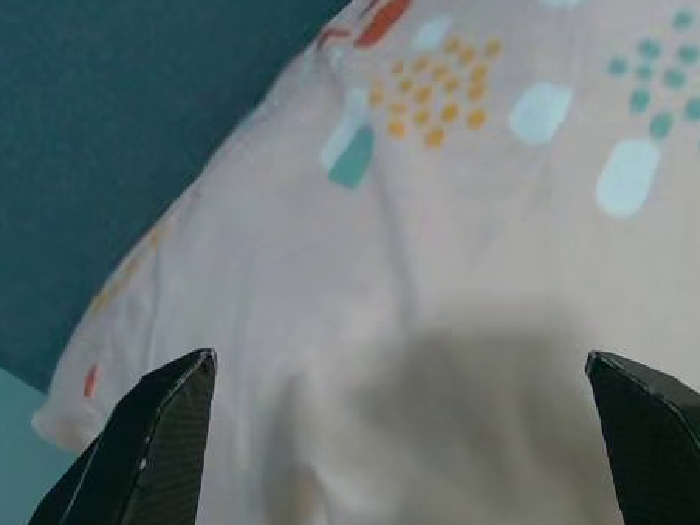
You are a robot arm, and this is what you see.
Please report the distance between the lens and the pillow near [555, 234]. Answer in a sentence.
The photo places the pillow near [555, 234] at a depth of 16.7 cm.

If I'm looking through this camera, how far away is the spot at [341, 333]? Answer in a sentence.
The spot at [341, 333] has a depth from the camera of 18.1 cm.

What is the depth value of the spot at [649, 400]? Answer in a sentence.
The spot at [649, 400] appears at a camera distance of 9.2 cm.

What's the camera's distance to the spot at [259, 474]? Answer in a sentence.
The spot at [259, 474] appears at a camera distance of 18.3 cm.

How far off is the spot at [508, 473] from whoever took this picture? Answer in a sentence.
The camera is separated from the spot at [508, 473] by 15.5 cm.

